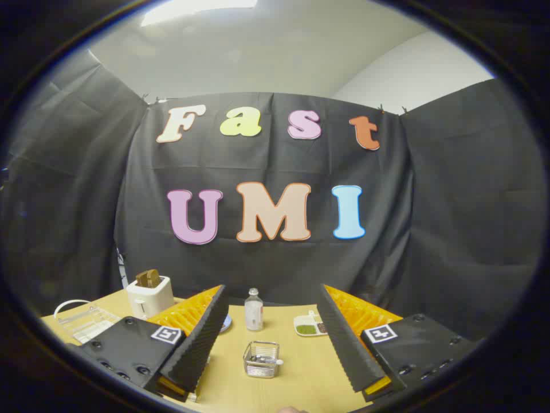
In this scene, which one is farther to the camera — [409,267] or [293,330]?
[409,267]

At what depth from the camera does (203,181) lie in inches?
35.30

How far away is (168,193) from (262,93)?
0.945 meters

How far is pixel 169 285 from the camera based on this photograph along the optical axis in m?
0.566

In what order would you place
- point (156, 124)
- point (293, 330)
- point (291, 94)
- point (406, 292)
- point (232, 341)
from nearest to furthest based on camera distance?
point (232, 341) < point (293, 330) < point (406, 292) < point (156, 124) < point (291, 94)

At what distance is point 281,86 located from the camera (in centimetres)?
238.7

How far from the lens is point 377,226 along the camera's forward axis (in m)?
0.888

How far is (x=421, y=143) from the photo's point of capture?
92.6 cm

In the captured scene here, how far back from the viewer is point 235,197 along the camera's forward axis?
2.938 feet

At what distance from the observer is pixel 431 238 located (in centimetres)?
78.0

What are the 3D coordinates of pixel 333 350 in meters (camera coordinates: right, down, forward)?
(0.174, 0.493, 0.379)

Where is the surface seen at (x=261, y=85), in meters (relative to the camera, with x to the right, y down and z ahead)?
(-0.214, -2.135, 2.311)

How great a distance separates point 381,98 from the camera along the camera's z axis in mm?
1471

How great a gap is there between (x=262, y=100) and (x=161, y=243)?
114.7cm

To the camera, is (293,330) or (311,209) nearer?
(293,330)

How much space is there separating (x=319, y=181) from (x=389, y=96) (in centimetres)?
158.2

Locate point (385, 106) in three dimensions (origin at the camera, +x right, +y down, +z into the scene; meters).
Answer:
(1.121, -1.185, 1.404)

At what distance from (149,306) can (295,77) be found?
3.260 m

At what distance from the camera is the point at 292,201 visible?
0.906 meters

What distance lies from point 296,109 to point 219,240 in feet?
3.298

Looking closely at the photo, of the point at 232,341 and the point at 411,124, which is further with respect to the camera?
the point at 411,124

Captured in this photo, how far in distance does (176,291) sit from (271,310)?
1.696 feet

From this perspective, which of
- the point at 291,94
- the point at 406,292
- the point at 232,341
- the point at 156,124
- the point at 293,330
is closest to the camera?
the point at 232,341
